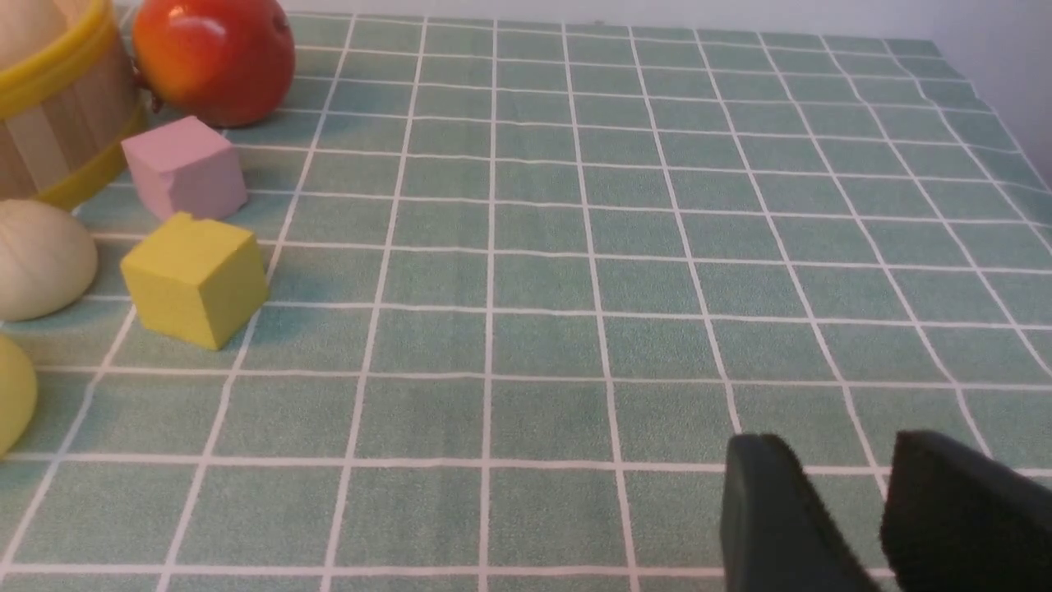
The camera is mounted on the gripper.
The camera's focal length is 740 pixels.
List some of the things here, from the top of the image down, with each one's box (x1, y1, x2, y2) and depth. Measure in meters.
1. red apple: [132, 0, 295, 127]; 0.362 m
2. wooden bowl: [0, 0, 148, 210]; 0.329 m
3. pink cube: [122, 117, 247, 221]; 0.321 m
4. beige round object: [0, 200, 98, 321]; 0.285 m
5. yellow cube: [121, 212, 269, 350]; 0.270 m
6. yellow round object: [0, 335, 38, 456]; 0.247 m

